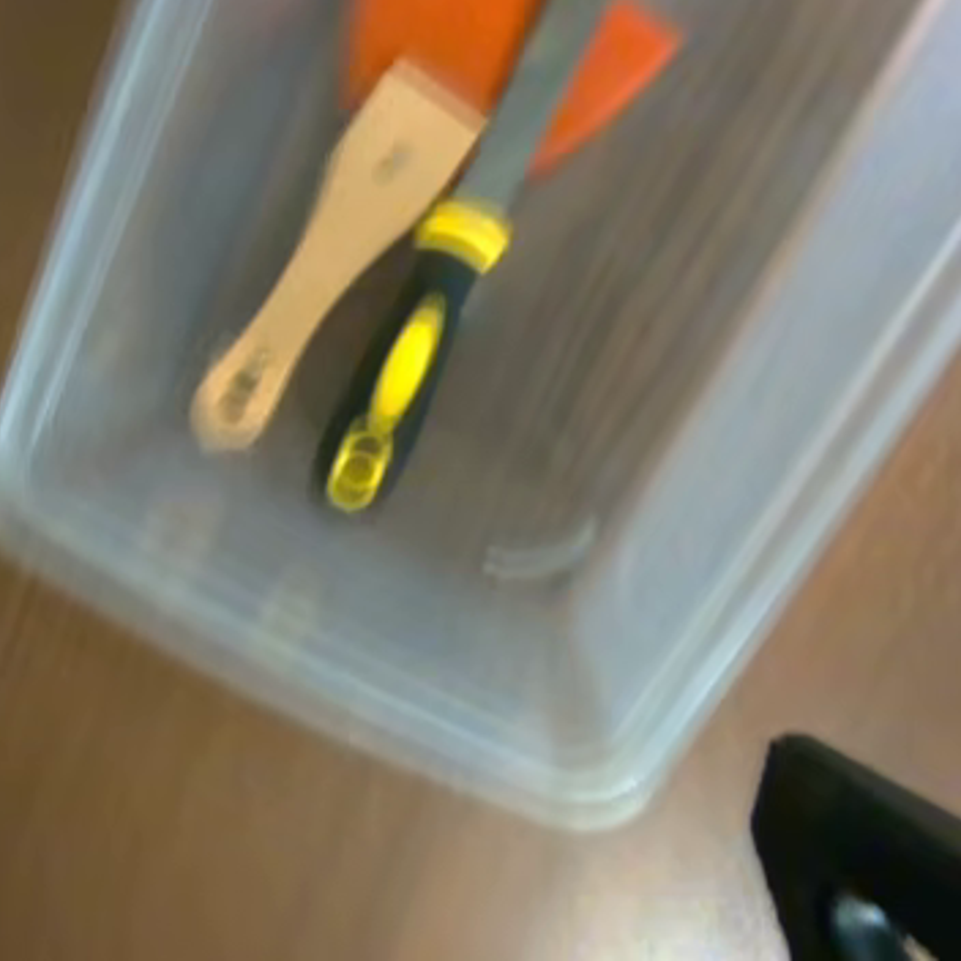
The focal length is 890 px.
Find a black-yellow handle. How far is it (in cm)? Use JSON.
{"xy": [462, 236], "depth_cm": 26.8}
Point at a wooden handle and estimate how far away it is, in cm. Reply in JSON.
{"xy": [408, 143], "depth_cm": 26.6}
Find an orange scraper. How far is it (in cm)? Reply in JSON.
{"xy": [438, 28], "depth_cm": 26.5}
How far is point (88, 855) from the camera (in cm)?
37.1
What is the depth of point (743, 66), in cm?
26.5
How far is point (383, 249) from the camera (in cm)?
27.4
